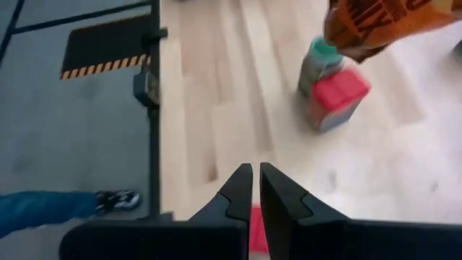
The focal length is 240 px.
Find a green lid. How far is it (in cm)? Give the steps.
Location: (323, 51)
Opposite edges: (312, 40), (335, 63)
Apparent span = sqrt((335 - 312)^2 + (63 - 40)^2) = 33 px
Physical span: about 4.2 cm
Distance = focal length * physical span / apparent span = 240 * 4.2 / 33 = 30.5 cm
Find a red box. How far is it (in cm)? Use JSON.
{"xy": [341, 90], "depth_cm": 29.8}
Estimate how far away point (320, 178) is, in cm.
33.8
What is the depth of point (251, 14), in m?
0.48
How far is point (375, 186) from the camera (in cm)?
32.2
